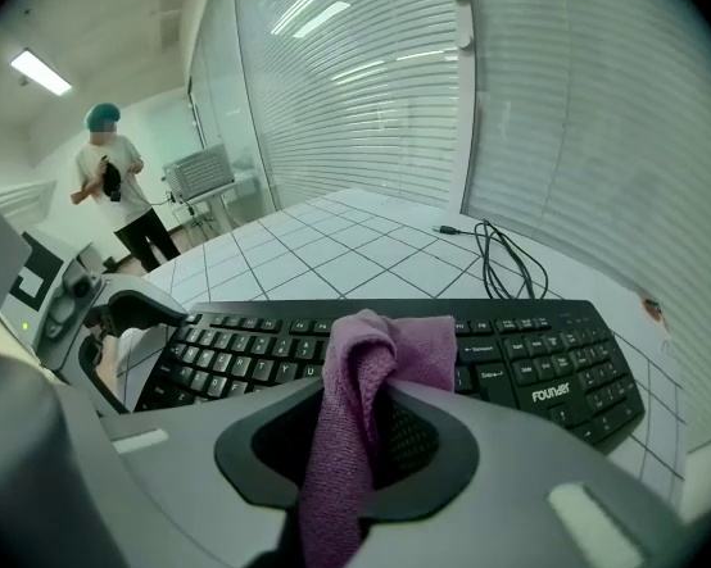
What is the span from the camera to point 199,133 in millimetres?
2346

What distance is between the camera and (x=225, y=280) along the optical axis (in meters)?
0.255

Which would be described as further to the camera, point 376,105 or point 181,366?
point 376,105

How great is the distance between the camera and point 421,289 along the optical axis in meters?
0.213

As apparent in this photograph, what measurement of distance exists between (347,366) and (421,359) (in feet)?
0.149

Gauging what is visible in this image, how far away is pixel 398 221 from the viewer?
0.357m

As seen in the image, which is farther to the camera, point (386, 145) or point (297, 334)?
point (386, 145)

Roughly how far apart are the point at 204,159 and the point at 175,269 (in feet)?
3.956

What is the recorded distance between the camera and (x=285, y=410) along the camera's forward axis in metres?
0.067

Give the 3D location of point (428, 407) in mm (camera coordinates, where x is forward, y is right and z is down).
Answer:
(70, 30, 51)

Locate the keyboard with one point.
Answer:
(540,357)

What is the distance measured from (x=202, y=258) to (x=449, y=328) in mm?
420

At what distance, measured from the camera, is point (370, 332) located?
9.9 cm

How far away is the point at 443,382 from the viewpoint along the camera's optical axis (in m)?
0.104

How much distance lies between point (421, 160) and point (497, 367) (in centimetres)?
45.8

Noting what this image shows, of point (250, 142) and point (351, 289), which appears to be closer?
point (351, 289)

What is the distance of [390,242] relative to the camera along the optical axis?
0.297 metres

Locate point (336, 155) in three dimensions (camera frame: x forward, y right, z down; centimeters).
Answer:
(59.1, -6.1, -44.0)

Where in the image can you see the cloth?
(366,382)
